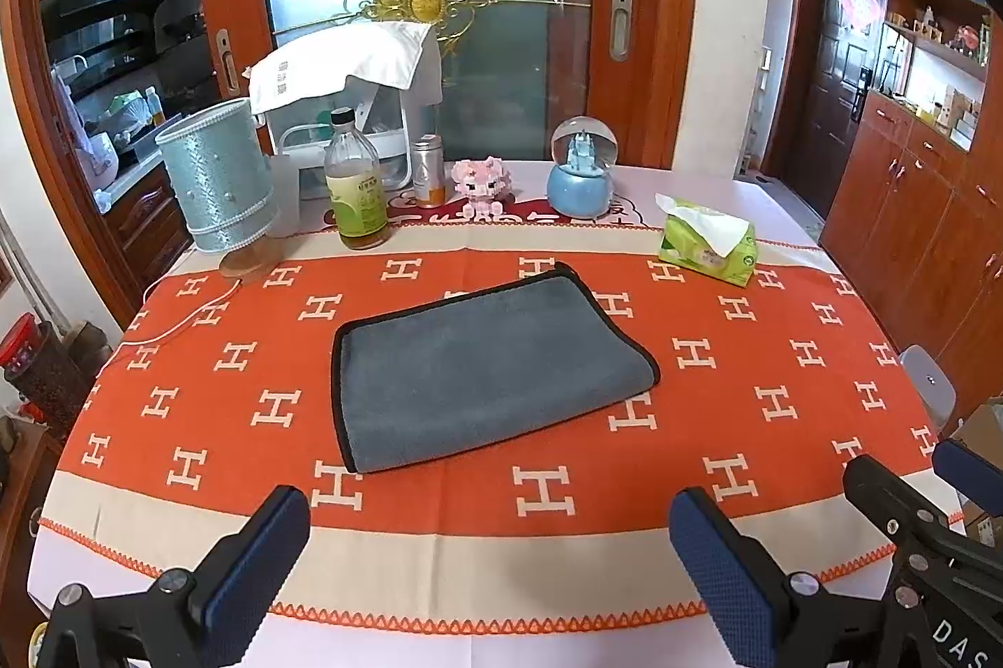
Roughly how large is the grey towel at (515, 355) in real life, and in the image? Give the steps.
Actual span ≈ 29.5 cm
Opposite edges: (332, 407), (618, 327)
Span in the image = √((618 - 332)² + (407 - 327)²) = 297 px
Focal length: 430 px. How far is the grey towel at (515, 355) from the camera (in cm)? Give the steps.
Distance from the camera = focal length · actual span / span in the image = 430 · 29.5 / 297 = 42.7 cm
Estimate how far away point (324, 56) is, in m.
0.496
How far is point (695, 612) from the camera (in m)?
0.262
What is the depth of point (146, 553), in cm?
28.6
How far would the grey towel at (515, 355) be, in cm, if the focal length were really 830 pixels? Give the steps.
Distance from the camera = focal length · actual span / span in the image = 830 · 29.5 / 297 = 82.4 cm
